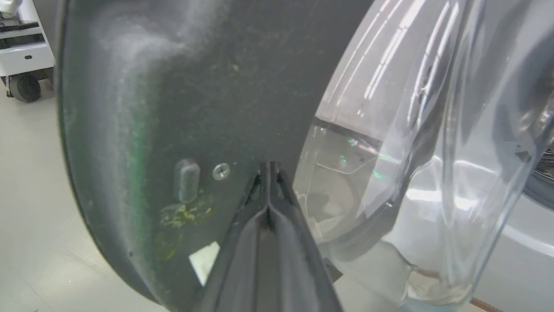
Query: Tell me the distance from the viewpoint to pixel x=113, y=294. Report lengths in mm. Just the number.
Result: 535
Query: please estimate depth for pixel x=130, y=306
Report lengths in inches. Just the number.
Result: 20.5
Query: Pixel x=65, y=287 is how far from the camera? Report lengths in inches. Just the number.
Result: 20.8
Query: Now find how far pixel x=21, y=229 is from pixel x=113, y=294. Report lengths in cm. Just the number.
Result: 33.0
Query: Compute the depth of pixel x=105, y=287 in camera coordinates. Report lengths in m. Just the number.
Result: 0.542
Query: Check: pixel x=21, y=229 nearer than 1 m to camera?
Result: yes
